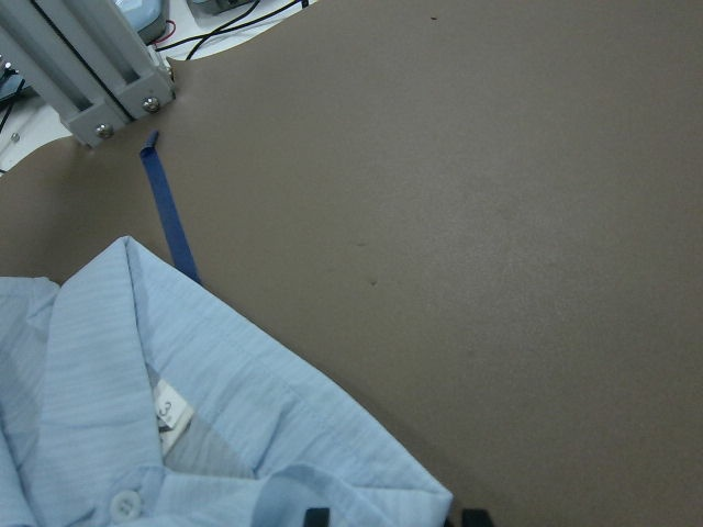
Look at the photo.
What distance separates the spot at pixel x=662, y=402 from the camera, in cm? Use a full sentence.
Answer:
From where the picture was taken, the spot at pixel x=662, y=402 is about 16.1 cm away.
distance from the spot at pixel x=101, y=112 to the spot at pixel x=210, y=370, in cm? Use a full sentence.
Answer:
A string stretched from the spot at pixel x=101, y=112 to the spot at pixel x=210, y=370 would measure 18.4 cm.
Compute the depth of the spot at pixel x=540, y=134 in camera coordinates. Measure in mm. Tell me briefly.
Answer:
The spot at pixel x=540, y=134 sits 232 mm from the camera.
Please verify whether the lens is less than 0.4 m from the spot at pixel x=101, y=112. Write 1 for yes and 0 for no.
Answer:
1
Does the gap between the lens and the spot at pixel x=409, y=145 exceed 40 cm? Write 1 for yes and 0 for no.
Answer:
0
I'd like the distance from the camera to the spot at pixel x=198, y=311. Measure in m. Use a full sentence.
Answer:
Looking through the camera, the spot at pixel x=198, y=311 is about 0.232 m away.
